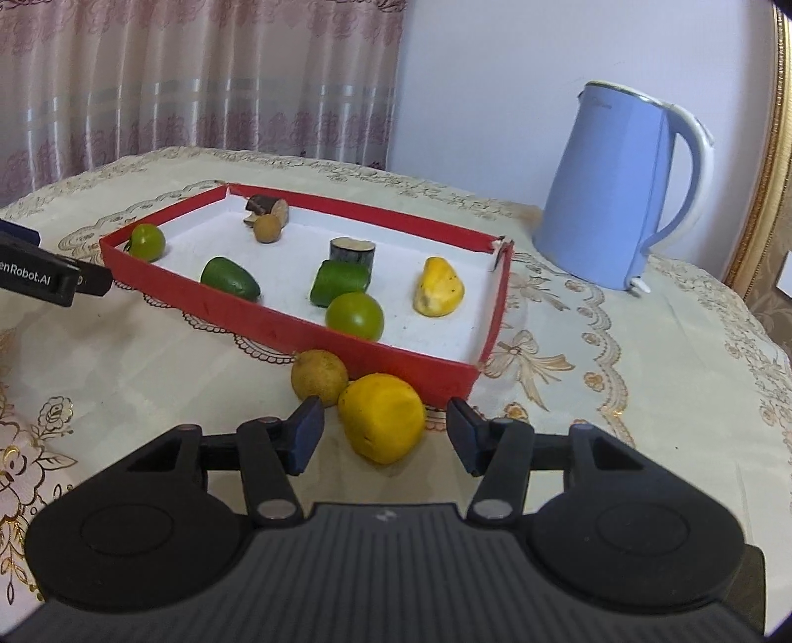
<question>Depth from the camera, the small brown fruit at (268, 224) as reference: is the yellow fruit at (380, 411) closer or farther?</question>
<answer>closer</answer>
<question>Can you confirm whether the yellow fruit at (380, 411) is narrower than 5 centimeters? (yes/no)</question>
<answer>Yes.</answer>
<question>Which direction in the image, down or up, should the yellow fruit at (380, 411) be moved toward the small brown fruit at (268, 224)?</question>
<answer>up</answer>
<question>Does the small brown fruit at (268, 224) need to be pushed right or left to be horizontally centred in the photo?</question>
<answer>right</answer>
